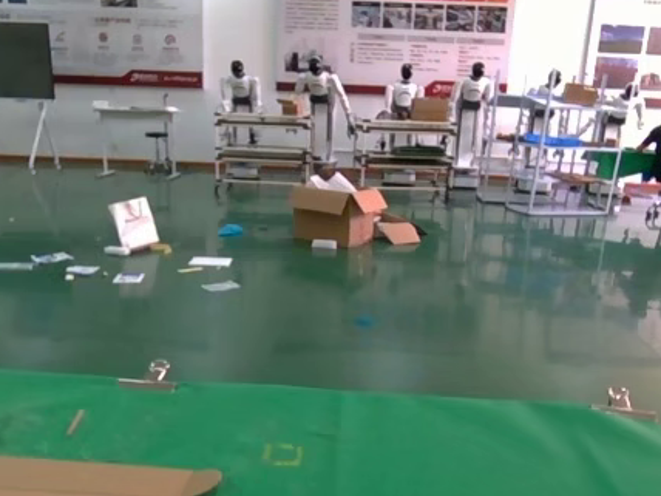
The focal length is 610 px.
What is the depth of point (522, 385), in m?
2.75
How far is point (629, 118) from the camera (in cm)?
637.0
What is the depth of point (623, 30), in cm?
628.4
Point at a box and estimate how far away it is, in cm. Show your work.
Position in the image: (326, 215)
Opposite edges: (294, 215), (375, 218)
Apparent span = sqrt((375 - 294)^2 + (218 - 215)^2) = 81 px
Physical span ≈ 58.5 cm
Depth = focal length * physical span / apparent span = 610 * 58.5 / 81 = 440.6 cm
